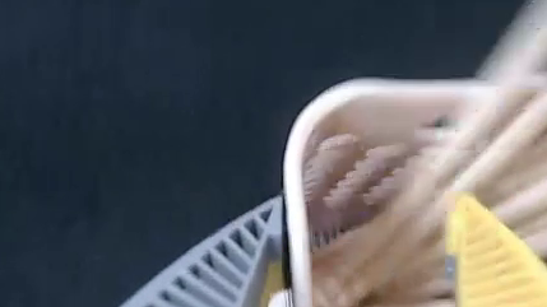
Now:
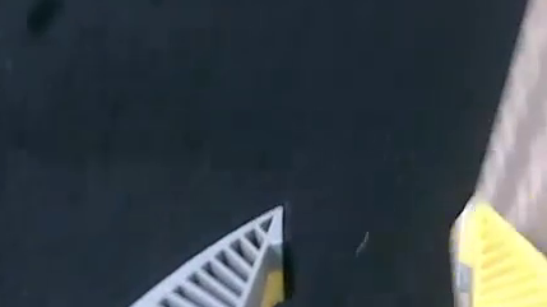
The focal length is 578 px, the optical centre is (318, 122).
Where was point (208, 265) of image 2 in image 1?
on the gripper
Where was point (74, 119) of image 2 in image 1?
out of view
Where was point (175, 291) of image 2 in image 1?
on the gripper
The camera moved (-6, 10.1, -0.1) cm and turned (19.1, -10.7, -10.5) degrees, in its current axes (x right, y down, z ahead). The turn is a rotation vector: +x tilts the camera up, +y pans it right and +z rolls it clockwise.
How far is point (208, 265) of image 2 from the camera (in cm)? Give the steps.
Match in image 1: it moves with the camera, so can't triangulate
Estimated depth ≈ 11.0 cm
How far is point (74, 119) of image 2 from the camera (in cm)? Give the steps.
Match in image 1: out of view, so can't triangulate
Estimated depth ≈ 27.7 cm
